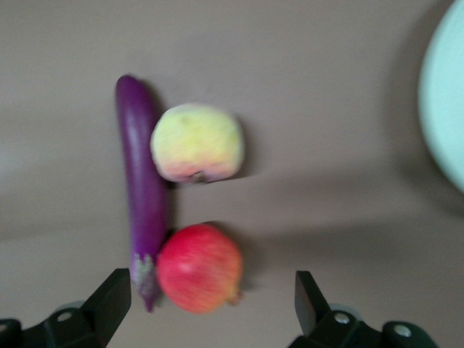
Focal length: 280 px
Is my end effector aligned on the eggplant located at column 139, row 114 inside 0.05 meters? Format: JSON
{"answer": false}
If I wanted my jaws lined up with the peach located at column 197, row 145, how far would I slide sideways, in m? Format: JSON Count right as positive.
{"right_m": -0.017}
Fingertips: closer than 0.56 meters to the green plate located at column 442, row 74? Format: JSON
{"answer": true}
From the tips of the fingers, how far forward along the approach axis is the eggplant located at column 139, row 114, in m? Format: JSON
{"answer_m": 0.103}
